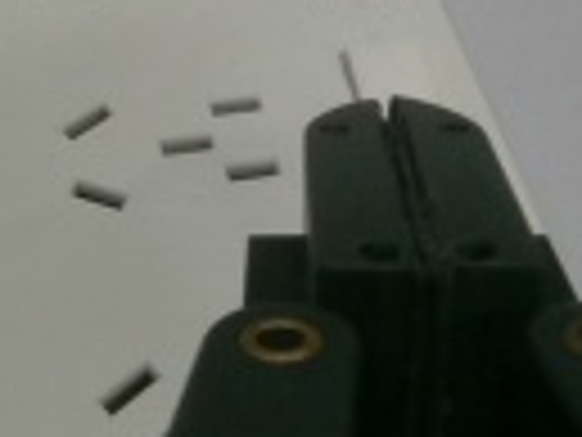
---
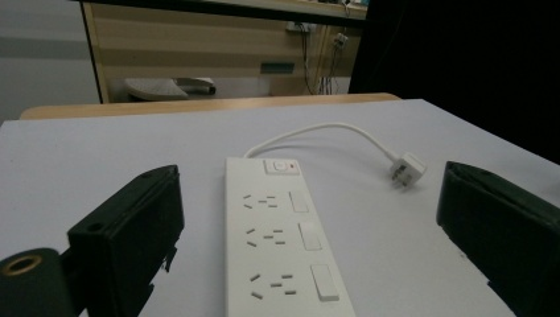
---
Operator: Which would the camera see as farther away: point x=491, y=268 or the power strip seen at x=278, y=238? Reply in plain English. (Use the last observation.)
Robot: That's the power strip seen at x=278, y=238.
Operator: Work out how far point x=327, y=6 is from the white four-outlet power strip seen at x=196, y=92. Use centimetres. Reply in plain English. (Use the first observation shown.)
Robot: About 3.1 cm, straight-line.
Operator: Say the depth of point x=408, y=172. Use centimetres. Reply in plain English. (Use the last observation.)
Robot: It's roughly 36.1 cm from the lens.
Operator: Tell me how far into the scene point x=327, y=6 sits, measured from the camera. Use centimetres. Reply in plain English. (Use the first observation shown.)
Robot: Maybe 17.1 cm.
